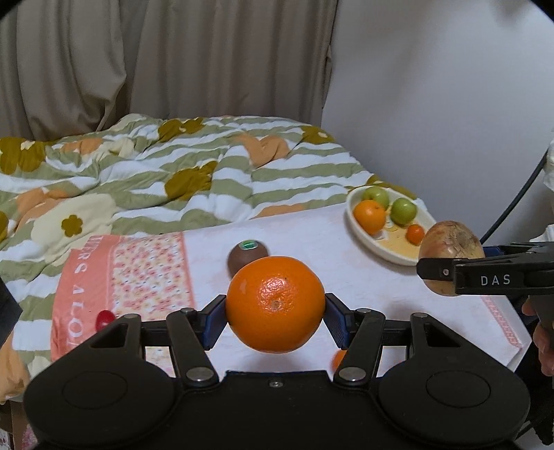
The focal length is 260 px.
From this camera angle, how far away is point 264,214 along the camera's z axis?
0.690 metres

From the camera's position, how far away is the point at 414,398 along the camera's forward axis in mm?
47

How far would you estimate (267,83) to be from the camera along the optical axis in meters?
1.292

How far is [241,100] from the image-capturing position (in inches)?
51.98

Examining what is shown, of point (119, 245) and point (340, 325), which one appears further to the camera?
point (119, 245)

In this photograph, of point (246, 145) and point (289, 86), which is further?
point (289, 86)

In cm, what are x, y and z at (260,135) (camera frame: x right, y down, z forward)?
(-7.5, -47.8, 109.5)

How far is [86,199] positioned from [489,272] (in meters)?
0.837

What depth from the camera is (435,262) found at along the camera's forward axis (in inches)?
6.88

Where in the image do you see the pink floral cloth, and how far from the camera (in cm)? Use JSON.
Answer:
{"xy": [139, 270], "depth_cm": 31.3}

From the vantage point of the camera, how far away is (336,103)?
50.02 inches

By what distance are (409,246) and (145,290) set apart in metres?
0.428

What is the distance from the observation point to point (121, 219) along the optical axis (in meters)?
0.615

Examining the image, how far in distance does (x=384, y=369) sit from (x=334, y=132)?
1347 mm

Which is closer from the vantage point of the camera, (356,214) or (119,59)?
(356,214)

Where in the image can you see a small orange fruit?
[339,360]

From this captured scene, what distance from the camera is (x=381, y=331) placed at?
0.281 ft

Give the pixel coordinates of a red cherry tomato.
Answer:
(105, 318)

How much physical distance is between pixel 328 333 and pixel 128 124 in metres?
1.217

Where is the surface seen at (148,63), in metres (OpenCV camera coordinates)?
(-0.627, -0.868, 0.926)
